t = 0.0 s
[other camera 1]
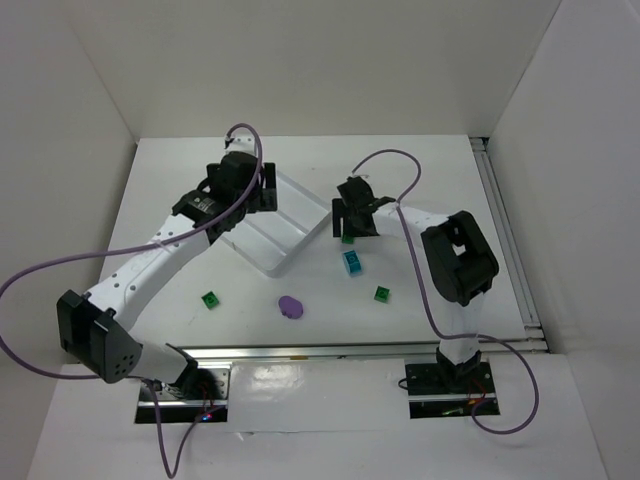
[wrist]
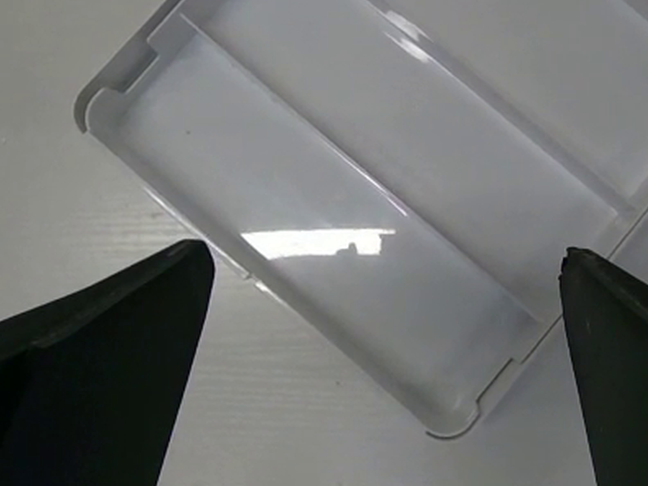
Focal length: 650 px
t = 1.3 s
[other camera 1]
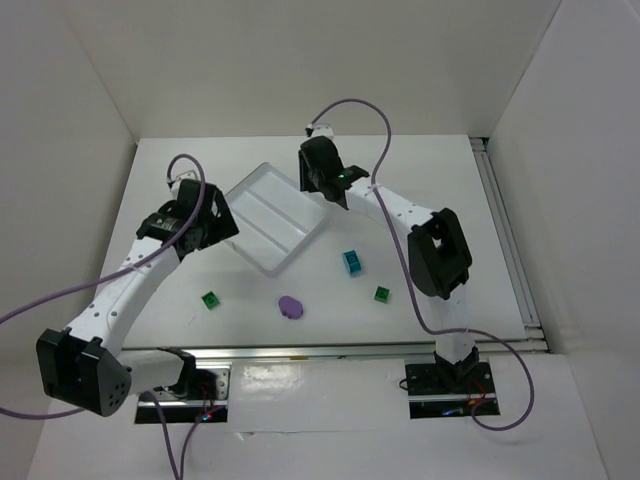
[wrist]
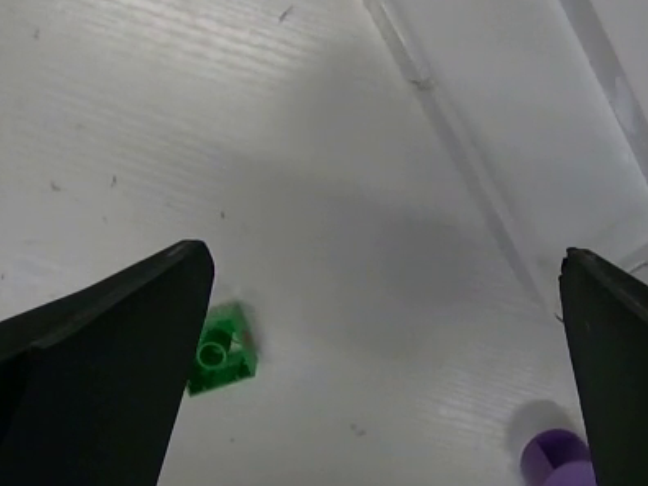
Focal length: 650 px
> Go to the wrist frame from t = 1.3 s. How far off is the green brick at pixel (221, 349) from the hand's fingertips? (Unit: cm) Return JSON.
{"value_cm": 17.8}
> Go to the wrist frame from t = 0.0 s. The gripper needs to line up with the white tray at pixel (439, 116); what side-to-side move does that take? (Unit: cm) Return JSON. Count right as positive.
{"right_cm": 2.4}
